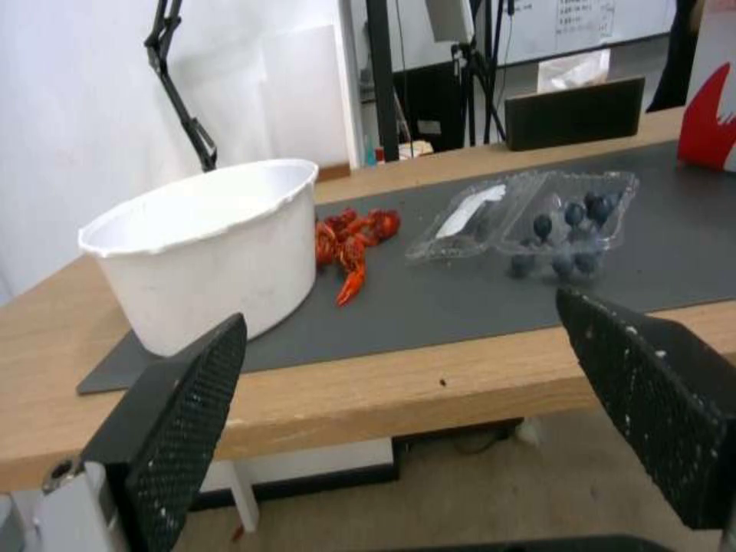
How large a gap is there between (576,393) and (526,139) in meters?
0.584

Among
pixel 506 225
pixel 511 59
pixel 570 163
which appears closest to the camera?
pixel 506 225

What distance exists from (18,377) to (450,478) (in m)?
1.061

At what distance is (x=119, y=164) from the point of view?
840 millimetres

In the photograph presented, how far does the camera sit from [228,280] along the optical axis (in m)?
0.304

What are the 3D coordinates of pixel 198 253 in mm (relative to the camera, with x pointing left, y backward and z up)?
(129, -284, 15)

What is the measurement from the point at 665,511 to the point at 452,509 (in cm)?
55.1

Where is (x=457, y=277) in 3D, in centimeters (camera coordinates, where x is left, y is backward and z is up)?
(-8.9, -37.0, 0.2)

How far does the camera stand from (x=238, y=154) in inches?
33.41

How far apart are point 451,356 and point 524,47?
2.650 metres

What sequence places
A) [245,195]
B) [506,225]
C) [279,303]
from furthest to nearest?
[245,195], [506,225], [279,303]

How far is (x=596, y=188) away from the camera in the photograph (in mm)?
442

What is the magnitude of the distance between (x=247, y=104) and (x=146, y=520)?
84.0 cm

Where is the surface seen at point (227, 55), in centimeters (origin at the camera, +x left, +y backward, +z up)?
(29.8, -78.2, 35.7)

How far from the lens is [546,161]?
2.137 feet

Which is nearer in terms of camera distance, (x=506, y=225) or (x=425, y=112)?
(x=506, y=225)

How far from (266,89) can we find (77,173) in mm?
472

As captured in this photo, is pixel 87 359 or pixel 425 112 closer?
pixel 87 359

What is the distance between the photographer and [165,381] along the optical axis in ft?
0.280

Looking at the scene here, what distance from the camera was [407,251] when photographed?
1.414 feet

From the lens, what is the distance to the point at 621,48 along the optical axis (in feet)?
8.317

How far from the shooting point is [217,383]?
99mm

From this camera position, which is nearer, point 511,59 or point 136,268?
point 136,268
